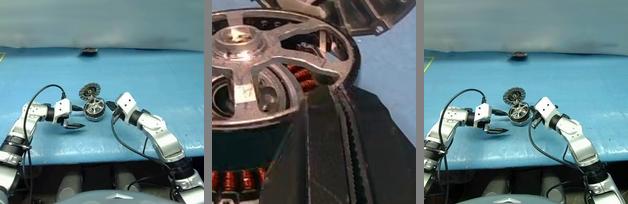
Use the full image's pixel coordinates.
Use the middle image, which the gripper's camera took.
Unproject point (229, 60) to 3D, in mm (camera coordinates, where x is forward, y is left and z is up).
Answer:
(131, 29, 14)

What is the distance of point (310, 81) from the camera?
134 mm

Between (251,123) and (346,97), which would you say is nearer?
(346,97)

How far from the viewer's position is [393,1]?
0.158 m

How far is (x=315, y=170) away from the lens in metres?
0.069

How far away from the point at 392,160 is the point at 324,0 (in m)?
0.114

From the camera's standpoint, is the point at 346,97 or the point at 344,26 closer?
the point at 346,97

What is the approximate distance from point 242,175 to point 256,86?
0.096 ft

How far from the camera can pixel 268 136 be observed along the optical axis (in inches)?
4.65

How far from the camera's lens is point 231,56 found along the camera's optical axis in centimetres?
13.3

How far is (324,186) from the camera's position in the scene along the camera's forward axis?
6.6 centimetres

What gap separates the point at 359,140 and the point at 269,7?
0.125m

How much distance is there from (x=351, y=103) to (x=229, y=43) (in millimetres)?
64

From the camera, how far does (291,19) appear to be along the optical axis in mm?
172

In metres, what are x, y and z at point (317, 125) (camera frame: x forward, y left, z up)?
(0.079, -0.001, -0.005)

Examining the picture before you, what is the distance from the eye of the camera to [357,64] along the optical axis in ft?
0.451

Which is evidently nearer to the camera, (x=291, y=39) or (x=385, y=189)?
(x=385, y=189)

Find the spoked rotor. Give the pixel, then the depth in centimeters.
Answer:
(232,69), 12.9 centimeters
